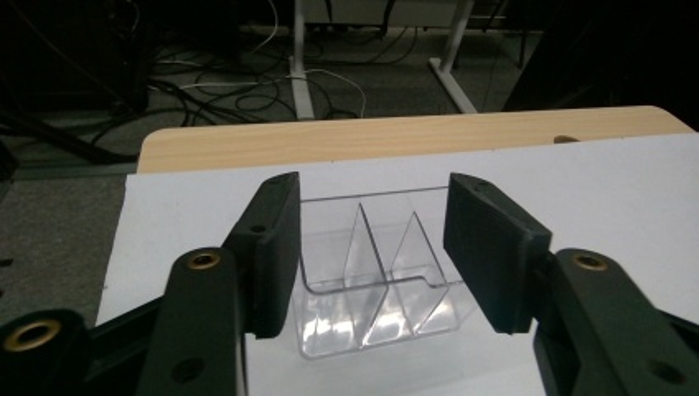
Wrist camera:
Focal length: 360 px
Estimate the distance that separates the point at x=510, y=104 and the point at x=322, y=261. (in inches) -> 56.5 in
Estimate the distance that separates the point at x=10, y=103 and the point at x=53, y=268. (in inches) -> 26.5 in
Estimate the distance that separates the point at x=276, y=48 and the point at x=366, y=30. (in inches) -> 22.5 in
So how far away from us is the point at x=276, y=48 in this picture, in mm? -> 1817 mm
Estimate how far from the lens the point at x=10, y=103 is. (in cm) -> 119.0 cm
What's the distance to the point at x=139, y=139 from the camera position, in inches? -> 50.5 in
